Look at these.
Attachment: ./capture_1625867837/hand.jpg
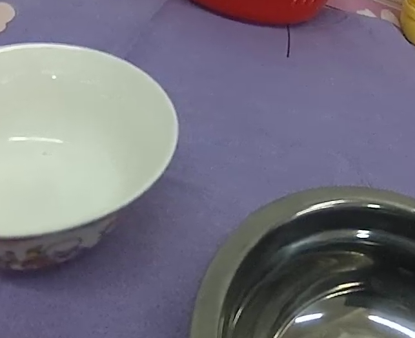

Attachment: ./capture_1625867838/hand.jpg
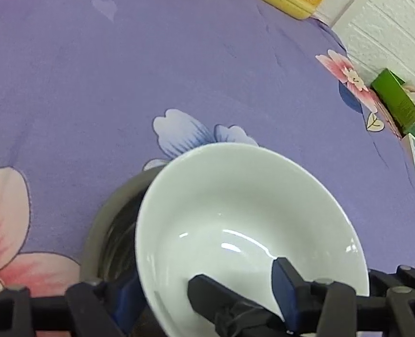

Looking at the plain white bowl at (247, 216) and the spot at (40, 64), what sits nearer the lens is the plain white bowl at (247, 216).
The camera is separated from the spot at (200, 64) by 352 mm.
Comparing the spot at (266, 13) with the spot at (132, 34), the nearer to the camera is the spot at (132, 34).
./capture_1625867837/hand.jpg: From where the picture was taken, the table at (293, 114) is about 294 mm away.
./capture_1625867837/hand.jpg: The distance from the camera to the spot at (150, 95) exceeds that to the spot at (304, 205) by 25 mm.
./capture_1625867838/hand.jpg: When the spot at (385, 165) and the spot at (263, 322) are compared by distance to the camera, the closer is the spot at (263, 322).
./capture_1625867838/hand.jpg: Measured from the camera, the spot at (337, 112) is 441 mm away.
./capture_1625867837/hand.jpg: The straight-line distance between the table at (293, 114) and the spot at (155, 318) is 169 mm.
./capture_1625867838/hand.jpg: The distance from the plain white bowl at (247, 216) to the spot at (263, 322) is 74 mm.
